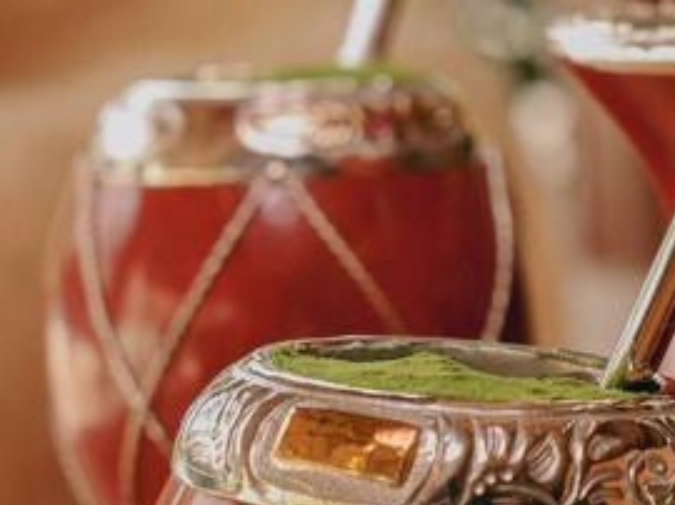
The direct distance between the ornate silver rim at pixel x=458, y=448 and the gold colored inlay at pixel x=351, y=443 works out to 1.4 centimetres.
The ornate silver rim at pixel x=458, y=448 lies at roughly 48.7 centimetres from the camera.
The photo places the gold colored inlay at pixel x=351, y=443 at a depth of 49.0 centimetres.
